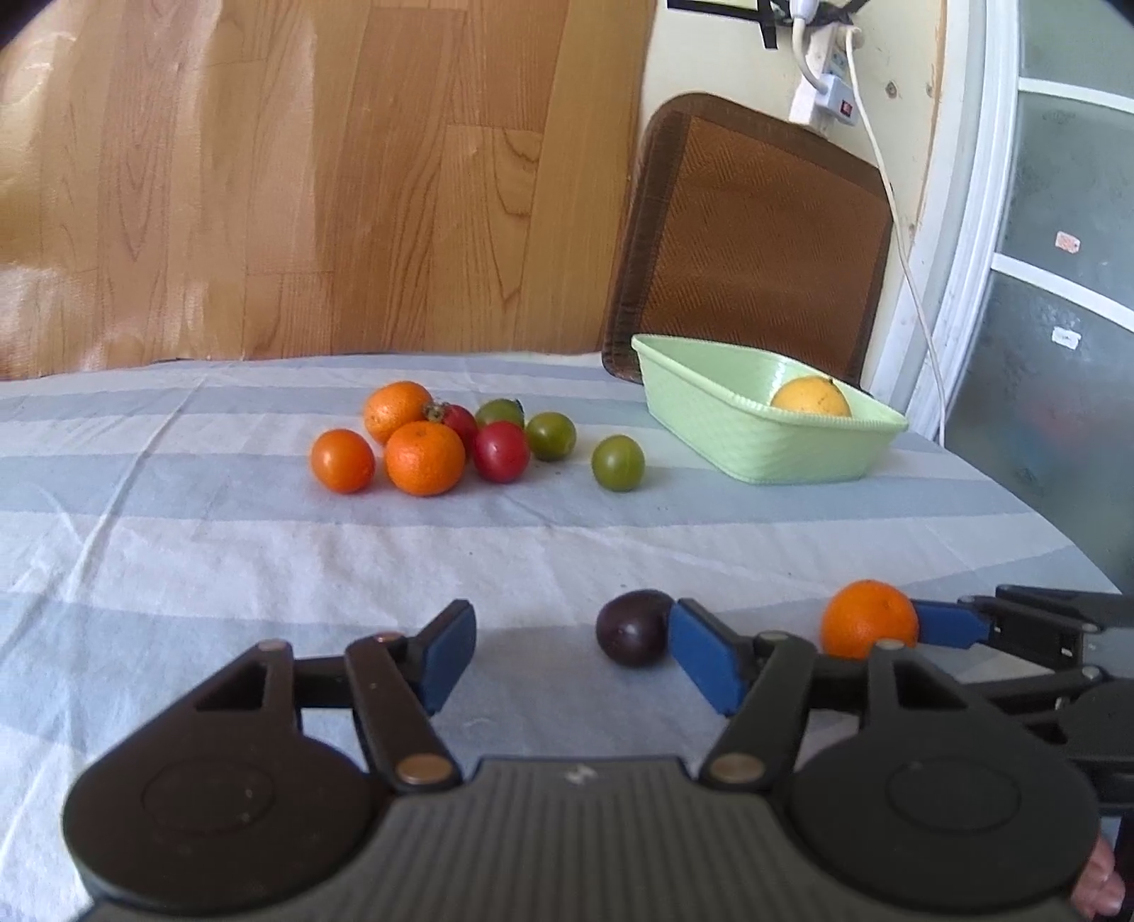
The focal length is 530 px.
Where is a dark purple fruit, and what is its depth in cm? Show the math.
Pixel: (631, 628)
Opposite edges: (628, 666), (636, 590)
Size in pixels = sqrt((636 - 628)**2 + (666 - 590)**2) = 76 px
Real size ~ 2.5 cm
Distance = focal length * real size / size in pixels = 530 * 2.5 / 76 = 17.4 cm
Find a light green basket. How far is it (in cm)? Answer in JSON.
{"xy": [710, 391], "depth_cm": 29.6}
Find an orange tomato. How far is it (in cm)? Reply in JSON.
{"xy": [340, 456], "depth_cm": 22.1}
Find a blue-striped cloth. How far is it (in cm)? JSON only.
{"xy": [167, 526], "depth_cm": 18.0}
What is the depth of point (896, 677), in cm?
7.9
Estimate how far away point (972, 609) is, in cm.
16.8
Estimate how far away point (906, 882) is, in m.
0.034
